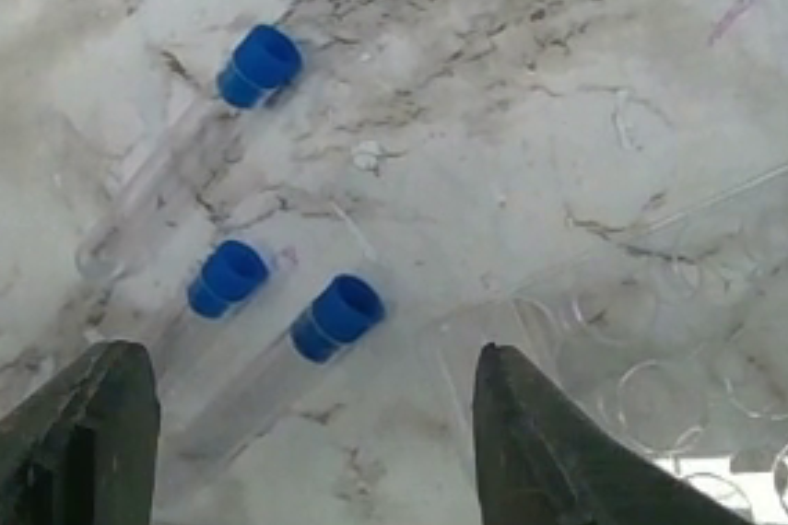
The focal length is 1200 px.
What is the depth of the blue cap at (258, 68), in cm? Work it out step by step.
True span: about 1.9 cm
Edges: (226, 101), (288, 39)
Span in pixels = sqrt((288 - 226)^2 + (101 - 39)^2) = 88 px
Depth = focal length * true span / span in pixels = 1200 * 1.9 / 88 = 25.9 cm
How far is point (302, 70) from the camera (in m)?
0.27
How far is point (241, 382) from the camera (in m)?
0.29
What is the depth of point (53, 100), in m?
0.32
